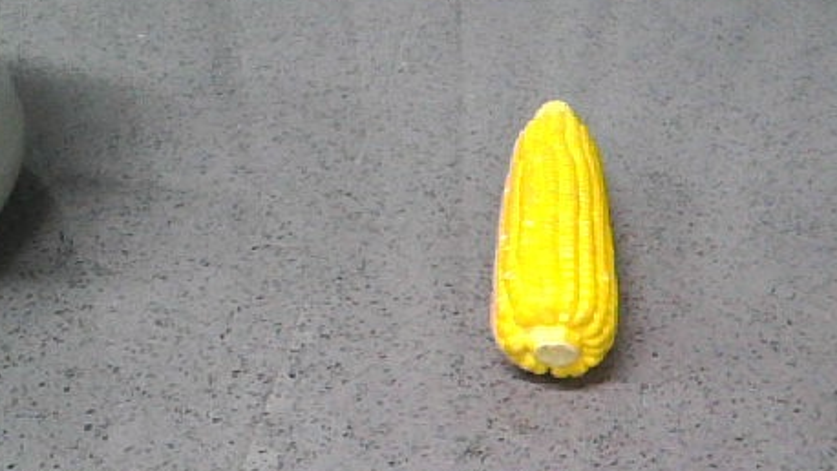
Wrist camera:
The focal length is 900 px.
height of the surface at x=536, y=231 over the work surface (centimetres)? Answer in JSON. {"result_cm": 4.5}
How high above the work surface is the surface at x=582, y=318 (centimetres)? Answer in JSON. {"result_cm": 3.8}
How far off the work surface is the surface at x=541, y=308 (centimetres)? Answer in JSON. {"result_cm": 3.9}
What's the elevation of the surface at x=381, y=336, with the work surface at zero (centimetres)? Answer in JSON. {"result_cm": 0.0}
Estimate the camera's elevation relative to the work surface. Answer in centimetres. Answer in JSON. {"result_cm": 27.7}
